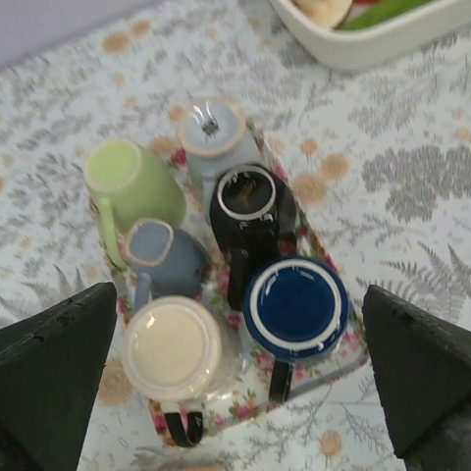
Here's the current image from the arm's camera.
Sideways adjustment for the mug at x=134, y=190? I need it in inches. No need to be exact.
4 to the left

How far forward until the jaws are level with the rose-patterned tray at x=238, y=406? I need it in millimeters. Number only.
50

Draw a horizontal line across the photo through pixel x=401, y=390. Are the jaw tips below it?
no

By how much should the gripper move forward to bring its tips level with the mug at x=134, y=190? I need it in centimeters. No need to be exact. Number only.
20

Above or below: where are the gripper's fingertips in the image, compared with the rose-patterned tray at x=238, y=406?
above

